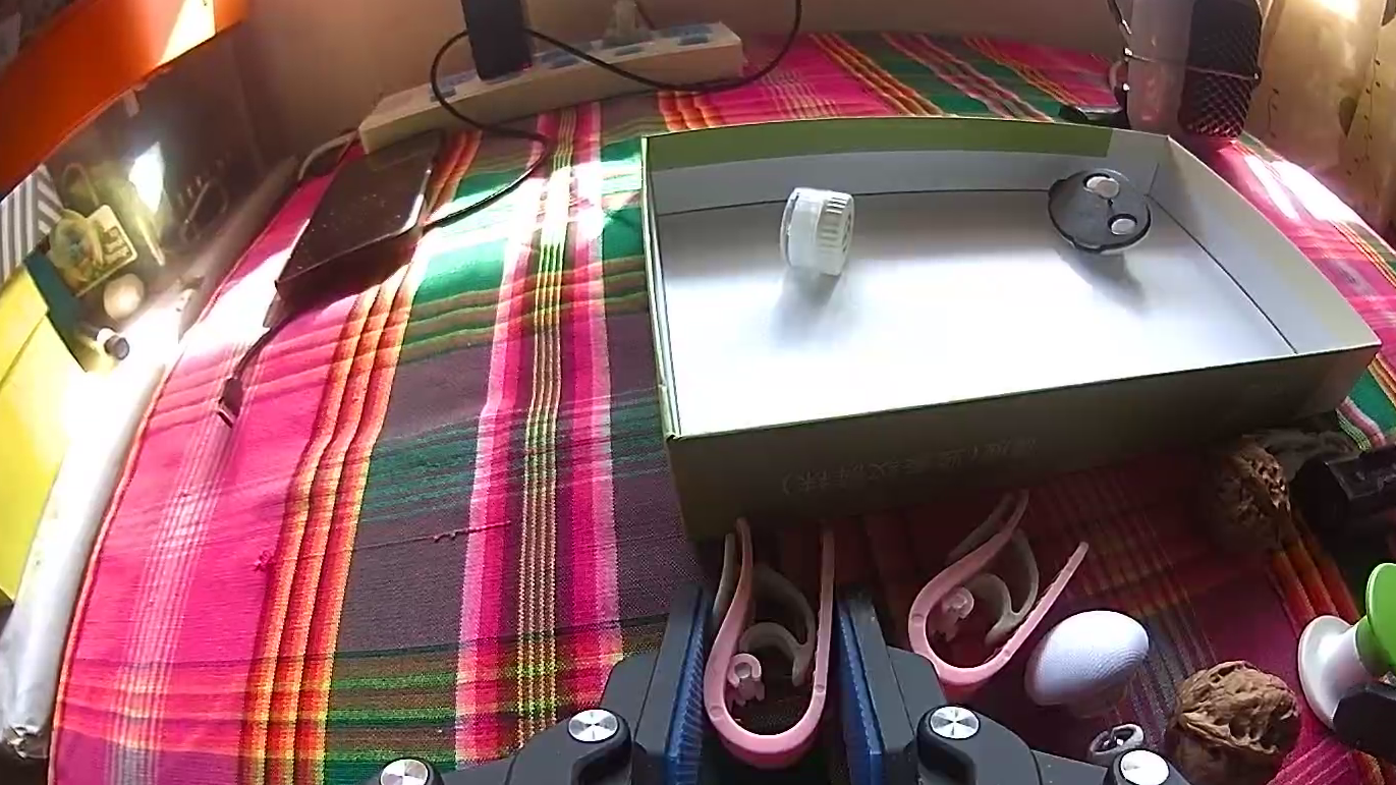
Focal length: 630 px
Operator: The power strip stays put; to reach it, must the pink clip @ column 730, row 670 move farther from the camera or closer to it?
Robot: farther
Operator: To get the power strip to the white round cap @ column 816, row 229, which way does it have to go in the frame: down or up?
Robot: down
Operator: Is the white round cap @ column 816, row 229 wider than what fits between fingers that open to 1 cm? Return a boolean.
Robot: true
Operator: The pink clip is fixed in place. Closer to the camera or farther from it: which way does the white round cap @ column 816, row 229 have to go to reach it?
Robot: closer
